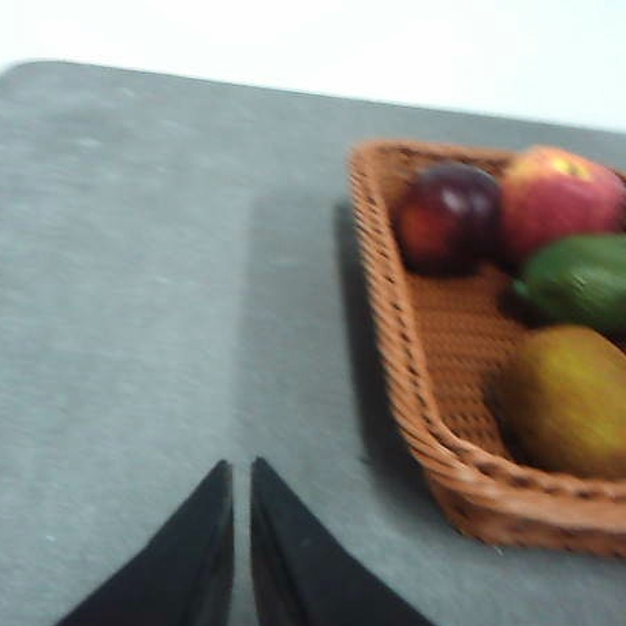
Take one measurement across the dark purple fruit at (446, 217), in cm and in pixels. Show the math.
Real span ≈ 6.7 cm
Edge pixels: (446, 161), (446, 275)
Span in the image = 275 − 161 = 114 px
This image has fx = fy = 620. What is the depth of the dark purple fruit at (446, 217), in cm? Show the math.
Depth = focal length × real span / span in the image = 620 × 6.7 / 114 = 36.4 cm
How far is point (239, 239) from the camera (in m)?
0.417
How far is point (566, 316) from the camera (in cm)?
32.4
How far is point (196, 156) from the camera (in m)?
0.519
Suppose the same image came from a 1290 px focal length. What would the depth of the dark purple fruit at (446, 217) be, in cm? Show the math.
Depth = focal length × real span / span in the image = 1290 × 6.7 / 114 = 75.8 cm
